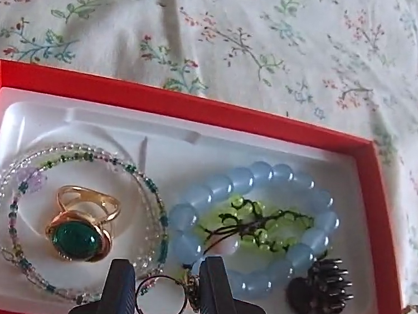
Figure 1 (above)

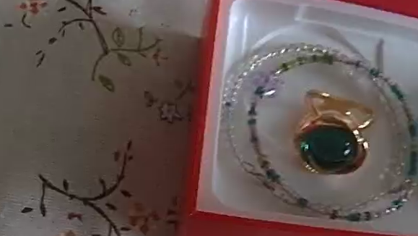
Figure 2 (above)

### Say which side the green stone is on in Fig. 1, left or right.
Left

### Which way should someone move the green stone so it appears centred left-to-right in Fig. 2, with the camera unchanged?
Left

